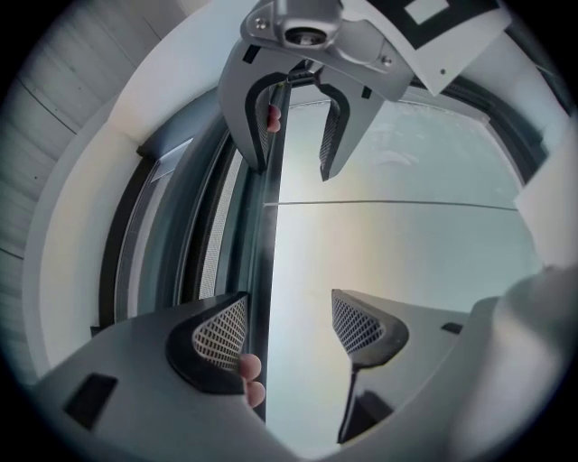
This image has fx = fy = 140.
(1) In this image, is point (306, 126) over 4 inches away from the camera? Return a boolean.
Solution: True
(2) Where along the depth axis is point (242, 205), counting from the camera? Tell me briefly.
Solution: That's 4.2 inches.
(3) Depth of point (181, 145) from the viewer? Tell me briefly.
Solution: It's roughly 17.5 inches from the lens.
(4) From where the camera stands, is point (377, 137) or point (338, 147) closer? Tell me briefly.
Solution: Point (338, 147) is nearer the lens.
